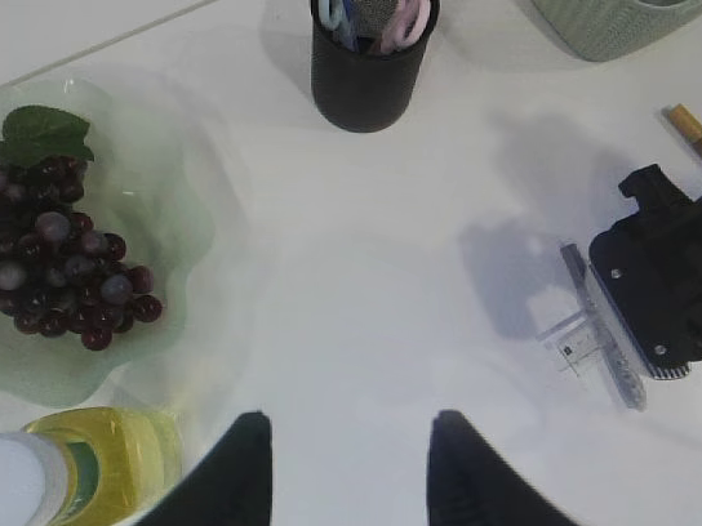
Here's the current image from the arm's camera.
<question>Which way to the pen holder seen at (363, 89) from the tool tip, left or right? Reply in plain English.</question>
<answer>In this image, the pen holder seen at (363, 89) sits on the gripper's right.</answer>
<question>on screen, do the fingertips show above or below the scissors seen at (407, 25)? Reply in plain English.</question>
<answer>The fingertips appear below the scissors seen at (407, 25) in the picture.</answer>
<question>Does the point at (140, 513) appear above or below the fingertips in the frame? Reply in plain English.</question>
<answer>In the frame, the point at (140, 513) is below the fingertips.</answer>
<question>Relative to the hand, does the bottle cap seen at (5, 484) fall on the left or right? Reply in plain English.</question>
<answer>To bring the tool in line with the bottle cap seen at (5, 484), nudge it left.</answer>
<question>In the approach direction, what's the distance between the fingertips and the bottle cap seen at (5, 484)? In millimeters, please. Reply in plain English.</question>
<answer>Depth-wise, along the approach, the bottle cap seen at (5, 484) lies in front of the fingers by 95 millimeters.</answer>
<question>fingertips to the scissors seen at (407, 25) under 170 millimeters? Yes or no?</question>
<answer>no</answer>
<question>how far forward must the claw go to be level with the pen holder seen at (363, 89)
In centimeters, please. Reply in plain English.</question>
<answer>The along-axis distance from the fingertips to the pen holder seen at (363, 89) works out to 36.1 centimeters.</answer>
